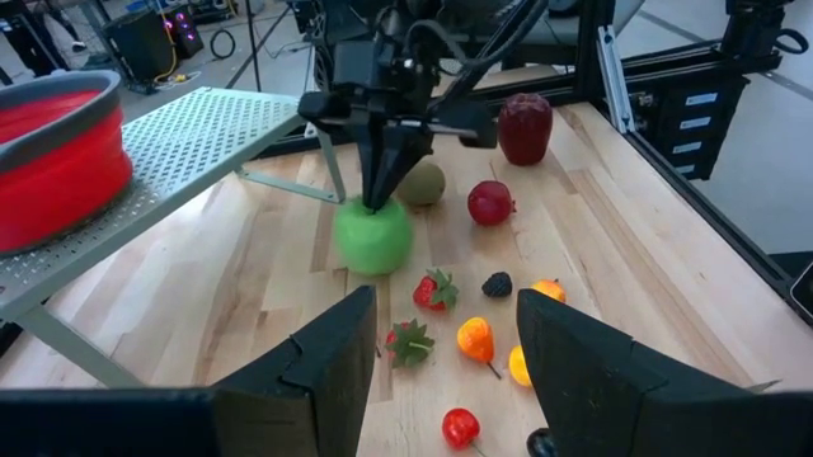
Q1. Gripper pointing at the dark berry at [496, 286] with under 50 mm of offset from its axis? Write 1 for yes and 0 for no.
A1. 0

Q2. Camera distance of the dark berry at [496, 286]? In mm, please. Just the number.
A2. 364

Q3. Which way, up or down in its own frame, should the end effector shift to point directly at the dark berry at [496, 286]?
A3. down

